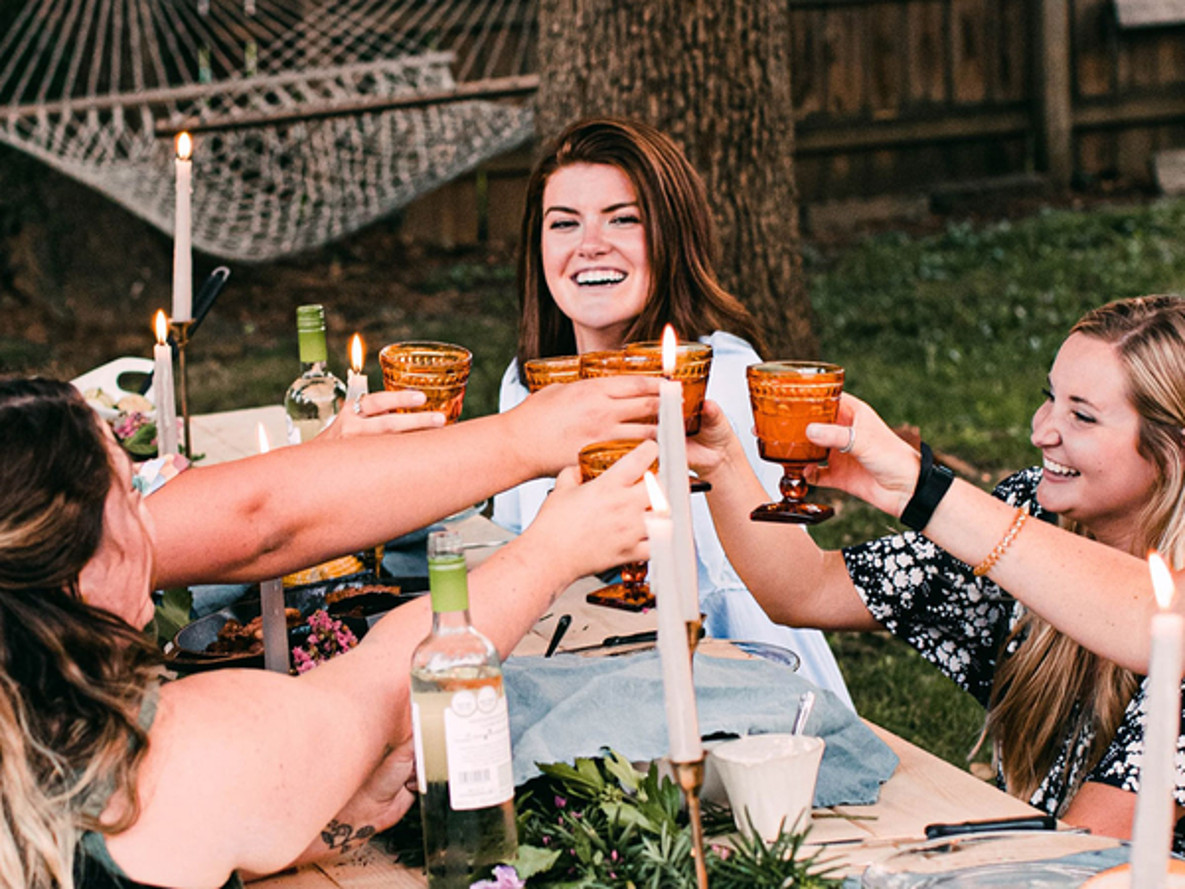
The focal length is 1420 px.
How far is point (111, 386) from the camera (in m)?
3.566
